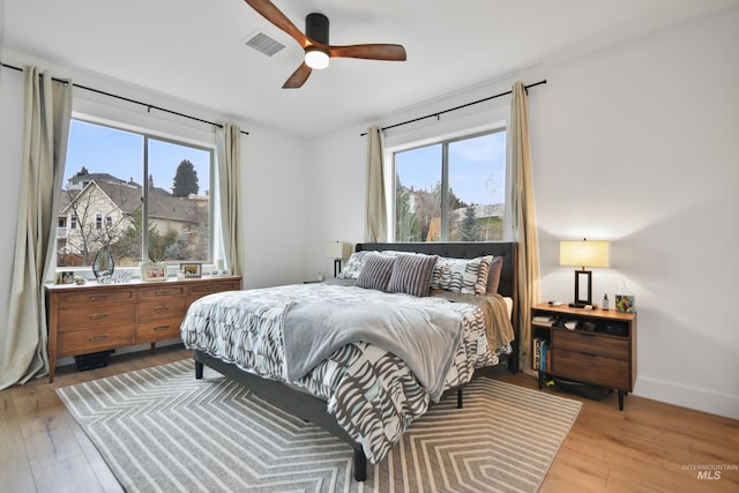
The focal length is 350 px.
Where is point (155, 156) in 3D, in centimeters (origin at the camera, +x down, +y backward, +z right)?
(-111, -429, -265)

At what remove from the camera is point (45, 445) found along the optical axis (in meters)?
2.07

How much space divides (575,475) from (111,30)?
14.7 ft

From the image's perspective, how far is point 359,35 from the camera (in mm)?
2889

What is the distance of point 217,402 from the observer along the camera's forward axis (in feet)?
8.69

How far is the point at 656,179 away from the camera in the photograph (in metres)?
2.80

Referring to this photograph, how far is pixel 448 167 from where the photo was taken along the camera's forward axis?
4.34 metres

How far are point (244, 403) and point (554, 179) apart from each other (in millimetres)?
3354

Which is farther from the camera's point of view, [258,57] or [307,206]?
[307,206]

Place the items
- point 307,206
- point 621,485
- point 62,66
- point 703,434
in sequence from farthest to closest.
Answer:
point 307,206 → point 62,66 → point 703,434 → point 621,485

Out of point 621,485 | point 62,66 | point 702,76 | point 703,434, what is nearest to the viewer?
point 621,485

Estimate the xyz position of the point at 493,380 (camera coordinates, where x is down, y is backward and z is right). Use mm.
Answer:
(1211, -3137, 1122)

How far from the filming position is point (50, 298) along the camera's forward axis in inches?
120

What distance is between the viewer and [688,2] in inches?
98.2

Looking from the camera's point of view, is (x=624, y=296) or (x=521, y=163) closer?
(x=624, y=296)

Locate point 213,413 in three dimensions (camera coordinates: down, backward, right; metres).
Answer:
(1.19, -2.47, -1.11)

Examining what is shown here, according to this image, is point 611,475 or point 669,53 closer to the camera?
point 611,475

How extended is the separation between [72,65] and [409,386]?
4269 mm

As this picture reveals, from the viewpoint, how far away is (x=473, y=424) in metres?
2.35

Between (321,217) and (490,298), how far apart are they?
3247mm

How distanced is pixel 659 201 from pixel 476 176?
1.75 meters

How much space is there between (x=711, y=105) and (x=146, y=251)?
5572mm

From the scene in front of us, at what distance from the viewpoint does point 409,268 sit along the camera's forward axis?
339cm
